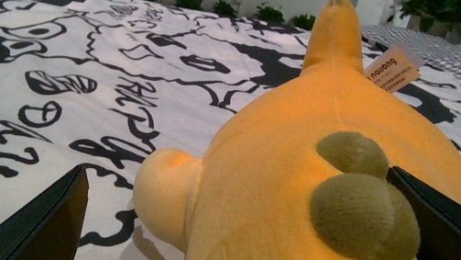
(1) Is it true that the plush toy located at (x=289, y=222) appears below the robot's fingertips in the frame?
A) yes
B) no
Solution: A
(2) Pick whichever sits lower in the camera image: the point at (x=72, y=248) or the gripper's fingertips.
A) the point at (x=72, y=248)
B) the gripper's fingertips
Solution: A
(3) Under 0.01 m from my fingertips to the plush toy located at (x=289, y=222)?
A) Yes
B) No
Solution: B
